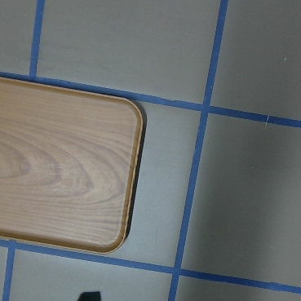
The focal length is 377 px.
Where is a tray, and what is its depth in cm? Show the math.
Position in the image: (28, 162)
Edges: (11, 237), (36, 84)
Size in pixels = sqrt((36 - 11)**2 + (237 - 84)**2) = 155 px
True size ~ 22.1 cm
Distance = focal length * true size / size in pixels = 377 * 22.1 / 155 = 53.8 cm
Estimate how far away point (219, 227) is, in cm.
54.5
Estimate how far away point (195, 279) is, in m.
0.554
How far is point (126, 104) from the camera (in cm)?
52.2
